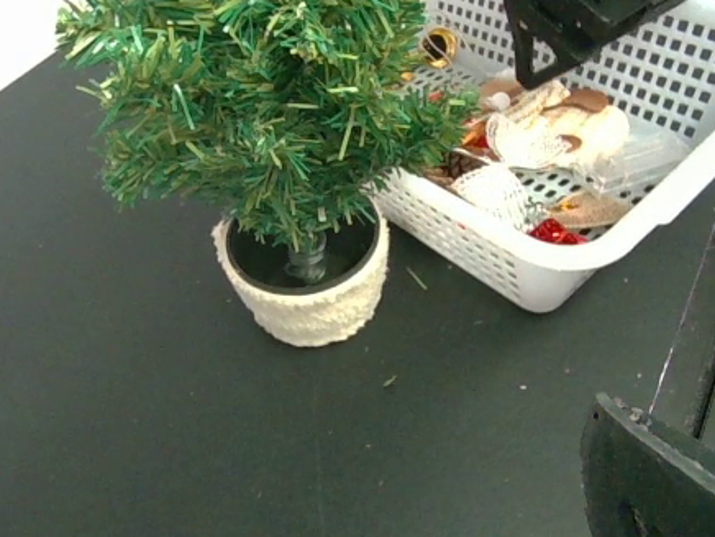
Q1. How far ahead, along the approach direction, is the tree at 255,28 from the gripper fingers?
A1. Still 19.1 cm.

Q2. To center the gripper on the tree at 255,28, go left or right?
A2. Left.

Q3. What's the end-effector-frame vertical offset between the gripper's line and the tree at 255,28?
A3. Jog 2.7 cm up.

